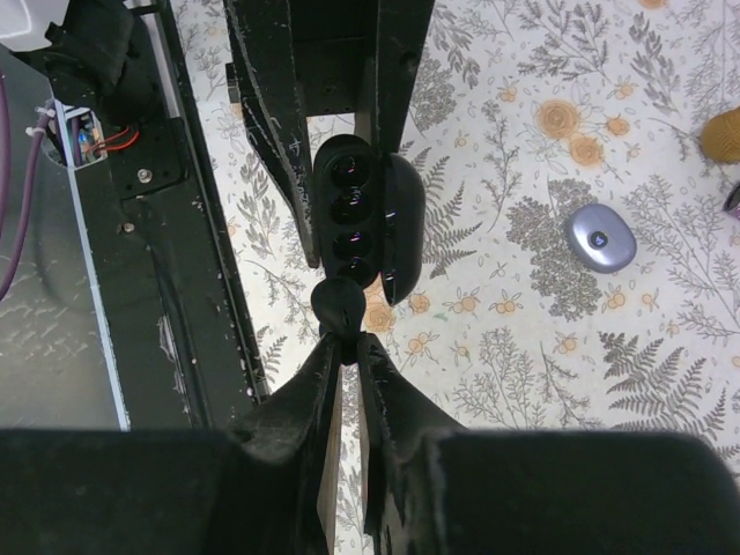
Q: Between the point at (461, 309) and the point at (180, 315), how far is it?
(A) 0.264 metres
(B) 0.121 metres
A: (A) 0.264 metres
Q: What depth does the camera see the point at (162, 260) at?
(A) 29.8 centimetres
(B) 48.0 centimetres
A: (B) 48.0 centimetres
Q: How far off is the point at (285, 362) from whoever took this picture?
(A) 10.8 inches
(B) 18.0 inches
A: (B) 18.0 inches
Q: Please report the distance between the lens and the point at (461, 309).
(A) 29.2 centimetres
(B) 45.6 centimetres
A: (B) 45.6 centimetres
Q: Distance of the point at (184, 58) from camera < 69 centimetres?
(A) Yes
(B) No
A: (A) Yes
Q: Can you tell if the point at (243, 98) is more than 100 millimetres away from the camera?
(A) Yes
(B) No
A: (A) Yes
